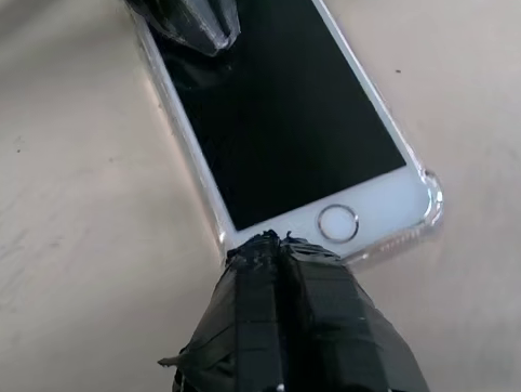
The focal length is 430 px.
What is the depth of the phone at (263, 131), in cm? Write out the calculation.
Physical span ≈ 5.5 cm
Edges: (194, 162), (371, 84)
Span in the image = √((371 - 194)² + (162 - 84)²) = 193 px
Distance from the camera = focal length · physical span / span in the image = 430 · 5.5 / 193 = 12.3 cm
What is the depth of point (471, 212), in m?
0.110
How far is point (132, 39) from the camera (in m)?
0.125
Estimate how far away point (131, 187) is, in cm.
11.2
